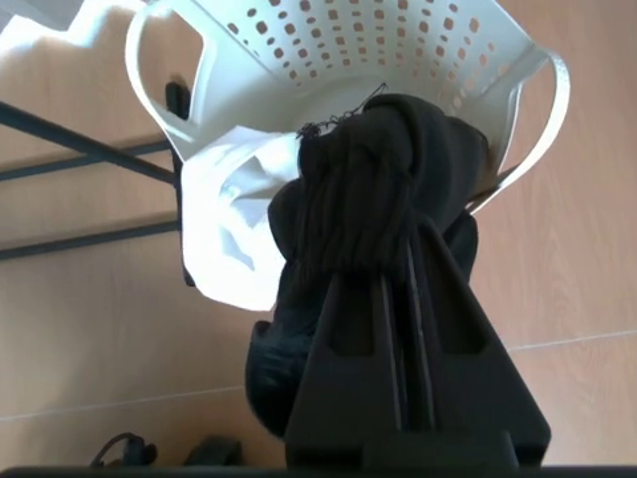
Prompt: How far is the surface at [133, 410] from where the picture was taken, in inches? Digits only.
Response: 34.6

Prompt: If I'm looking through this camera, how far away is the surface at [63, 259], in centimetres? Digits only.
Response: 93.3

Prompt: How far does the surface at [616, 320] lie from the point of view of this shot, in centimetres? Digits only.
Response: 71.8

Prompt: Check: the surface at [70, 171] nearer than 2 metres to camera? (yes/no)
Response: yes

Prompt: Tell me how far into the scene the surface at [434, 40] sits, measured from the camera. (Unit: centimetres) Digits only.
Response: 61.1

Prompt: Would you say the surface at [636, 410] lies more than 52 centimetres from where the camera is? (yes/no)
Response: yes

